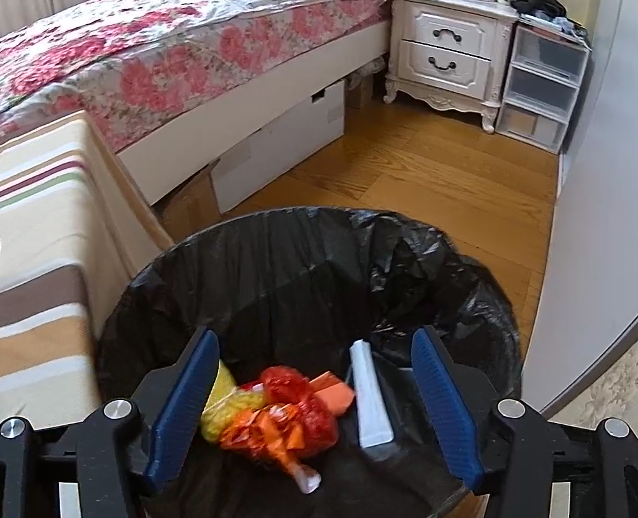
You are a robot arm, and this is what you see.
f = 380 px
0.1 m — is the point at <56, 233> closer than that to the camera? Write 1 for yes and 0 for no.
0
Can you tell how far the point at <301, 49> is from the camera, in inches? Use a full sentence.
Along the camera's viewing axis, the point at <301, 49> is 40.7 in out.
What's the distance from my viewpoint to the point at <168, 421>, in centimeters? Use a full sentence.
In this image, the depth of the point at <168, 421> is roughly 7.3 cm.
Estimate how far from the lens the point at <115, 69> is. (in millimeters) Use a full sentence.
The camera is separated from the point at <115, 69> by 582 mm.
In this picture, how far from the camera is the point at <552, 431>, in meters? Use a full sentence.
From the viewpoint of this photo, the point at <552, 431> is 0.067 m away.
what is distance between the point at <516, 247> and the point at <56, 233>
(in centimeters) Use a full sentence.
The point at <516, 247> and the point at <56, 233> sit about 114.1 cm from each other.
